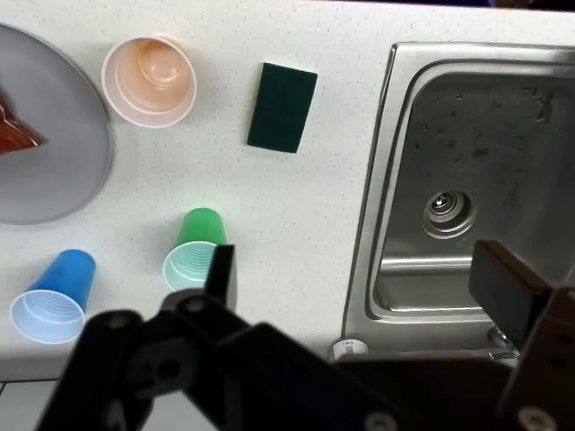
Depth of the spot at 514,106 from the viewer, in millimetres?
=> 764 mm
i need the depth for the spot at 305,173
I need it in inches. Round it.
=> 25 in
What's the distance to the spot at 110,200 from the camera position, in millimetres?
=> 612 mm
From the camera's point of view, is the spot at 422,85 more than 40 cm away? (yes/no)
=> Yes
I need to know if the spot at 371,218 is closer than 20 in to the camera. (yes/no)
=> No
